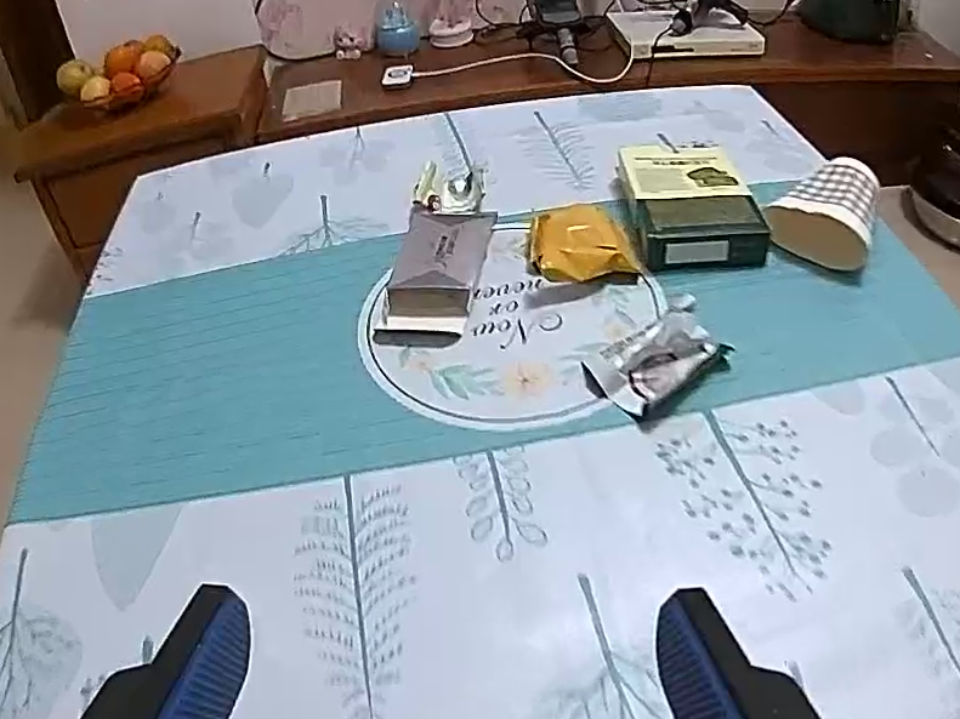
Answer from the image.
(1) Estimate the width of the crumpled yellow wrapper at (580, 240): is it above 0.03 meters?
Solution: Yes.
(2) From the camera's view, to reach the fruit bowl at (119, 76), which way must the tipped checked paper cup travel horizontally?
Solution: Left.
(3) Taking the crinkled grey wrapper at (653, 367) as the fixed target, in which direction, right or left, must the tipped checked paper cup travel within the frame?
Solution: Left.
(4) Depth from the camera, the tipped checked paper cup as reference: is the fruit bowl at (119, 76) closer or farther?
Solution: Farther.
(5) Along the camera's depth axis, is the crumpled yellow wrapper at (580, 240) closer or farther than the fruit bowl at (119, 76)?
Solution: Closer.
(6) Is the fruit bowl at (119, 76) positioned on the right or on the left of the crumpled yellow wrapper at (580, 240), as seen in the image?
Solution: Left.
(7) If you start at the fruit bowl at (119, 76) and move toward the crumpled yellow wrapper at (580, 240) in the picture, do you go down or up?
Solution: Down.
(8) For a robot that picked up the fruit bowl at (119, 76), which way would it carry it to reach the small wrapper at (453, 189), left or right in the frame?
Solution: Right.
